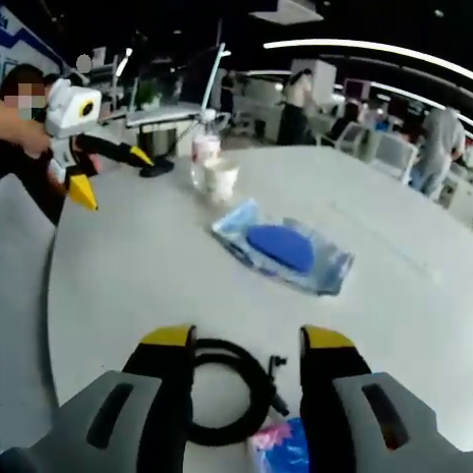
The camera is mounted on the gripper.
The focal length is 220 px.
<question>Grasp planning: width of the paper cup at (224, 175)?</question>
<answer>5.7 centimetres</answer>
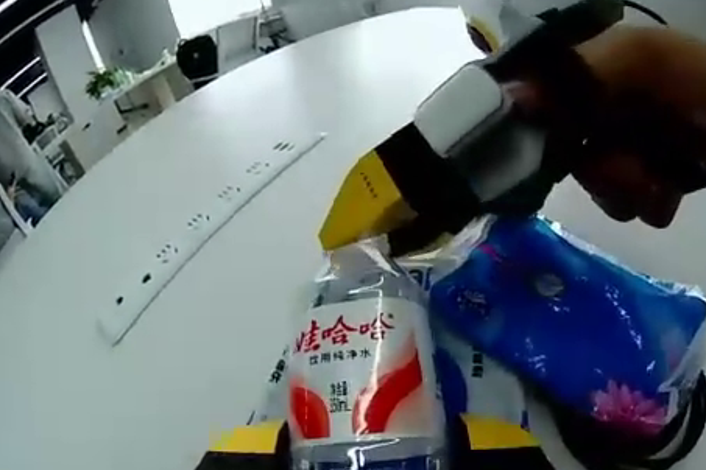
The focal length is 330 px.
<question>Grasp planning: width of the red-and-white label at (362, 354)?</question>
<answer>4.6 centimetres</answer>
